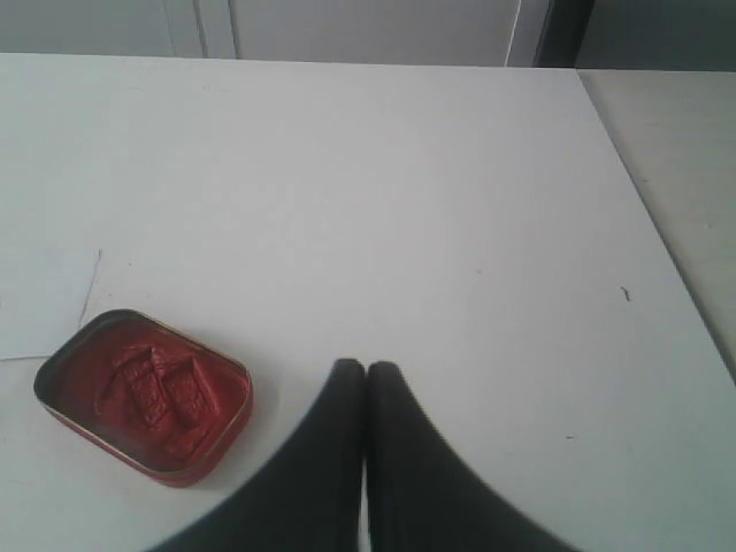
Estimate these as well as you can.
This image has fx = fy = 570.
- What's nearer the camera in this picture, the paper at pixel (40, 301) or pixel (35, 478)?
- Pixel (35, 478) is nearer the lens.
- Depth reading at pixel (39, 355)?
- I'd estimate 407 millimeters.
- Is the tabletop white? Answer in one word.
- Yes
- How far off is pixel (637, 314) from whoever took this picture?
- Roughly 435 millimeters.
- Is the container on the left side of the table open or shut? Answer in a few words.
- It is open.
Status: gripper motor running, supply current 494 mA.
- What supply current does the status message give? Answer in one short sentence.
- The supply current is 494 mA.
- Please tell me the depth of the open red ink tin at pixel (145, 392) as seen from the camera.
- The camera is 374 millimeters from the open red ink tin at pixel (145, 392).
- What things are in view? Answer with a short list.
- Red container, white sheet, table, dark gripper
